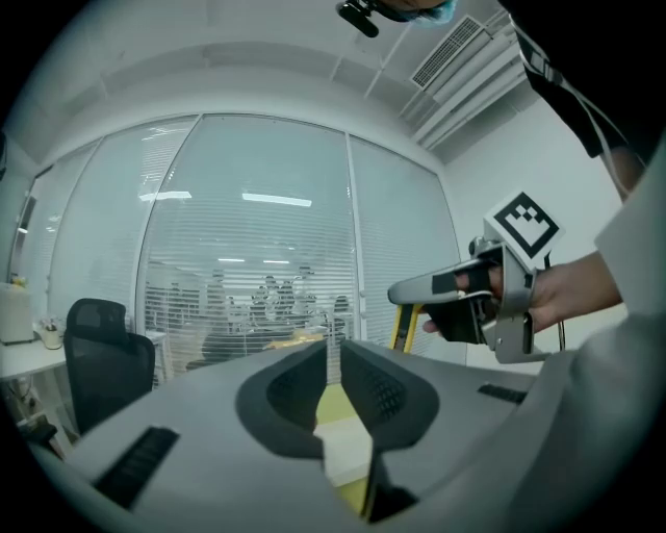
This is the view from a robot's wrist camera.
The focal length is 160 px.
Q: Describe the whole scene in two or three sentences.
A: This is a wide-angle view of a bright office-like room with a large glass wall and horizontal blinds. Two black gripper fingers are at the bottom centre, and on the right a person's hand holds another gripper-like device with a black-and-white square marker on it. A black mesh-back chair stands by a white desk on the left.
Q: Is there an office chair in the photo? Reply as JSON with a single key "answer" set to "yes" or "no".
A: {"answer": "yes"}
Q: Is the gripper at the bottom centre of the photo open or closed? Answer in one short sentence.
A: The gripper is slightly open, with a narrow gap between its fingers.
Q: Which is the closer of the two, the spot at [446, 208] or the point @ [403, 330]?
A: point @ [403, 330]
